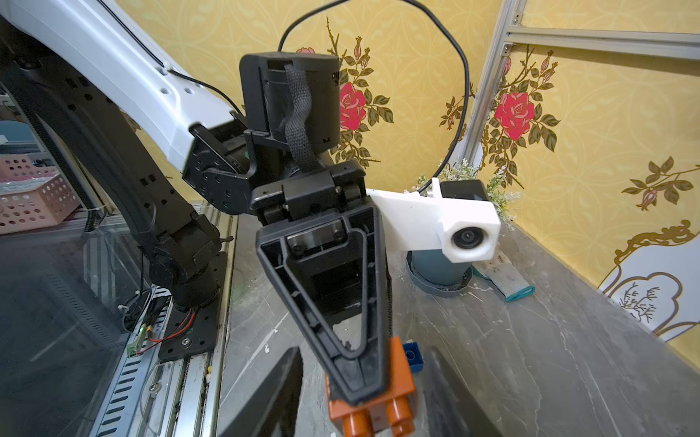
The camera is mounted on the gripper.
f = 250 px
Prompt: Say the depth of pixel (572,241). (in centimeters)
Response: About 57.9cm

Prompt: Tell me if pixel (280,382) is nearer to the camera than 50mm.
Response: No

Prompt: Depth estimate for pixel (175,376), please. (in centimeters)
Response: About 33.4cm

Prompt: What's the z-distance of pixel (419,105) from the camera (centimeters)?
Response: About 68.9cm

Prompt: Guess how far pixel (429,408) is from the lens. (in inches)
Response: About 3.3in

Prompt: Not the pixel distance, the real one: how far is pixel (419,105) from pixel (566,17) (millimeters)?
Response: About 340mm

